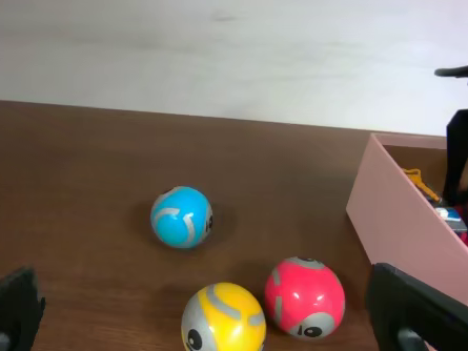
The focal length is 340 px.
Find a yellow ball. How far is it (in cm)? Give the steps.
Pixel: (223, 326)
Edges: (183, 316), (263, 316)
Span in pixels = 263 - 183 = 80 px
Actual span ≈ 5.5 cm
Distance from the camera = focal length × actual span / span in pixels = 340 × 5.5 / 80 = 23.4 cm
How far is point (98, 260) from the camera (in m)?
0.328
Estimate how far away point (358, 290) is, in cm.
30.9
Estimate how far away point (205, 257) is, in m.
0.337
